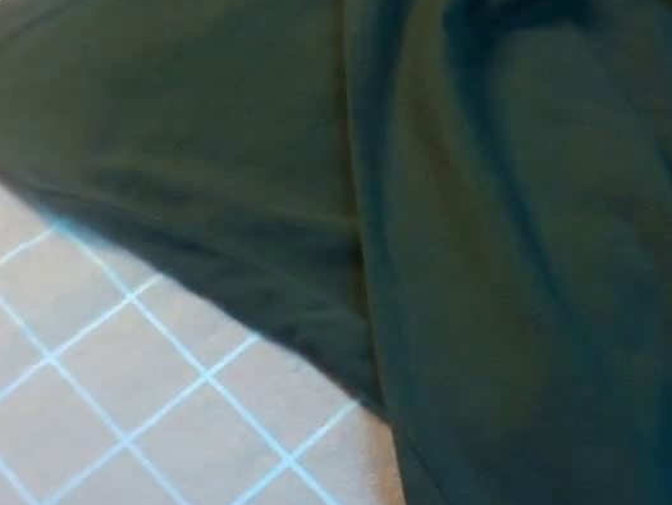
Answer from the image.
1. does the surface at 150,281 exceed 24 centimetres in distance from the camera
Yes.
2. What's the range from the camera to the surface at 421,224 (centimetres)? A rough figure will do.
47 centimetres.
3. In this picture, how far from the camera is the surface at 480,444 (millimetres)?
424 millimetres.
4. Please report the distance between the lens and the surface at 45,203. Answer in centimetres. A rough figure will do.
50 centimetres.
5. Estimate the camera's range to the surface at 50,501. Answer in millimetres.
425 millimetres.
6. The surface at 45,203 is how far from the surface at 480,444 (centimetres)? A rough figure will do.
21 centimetres.
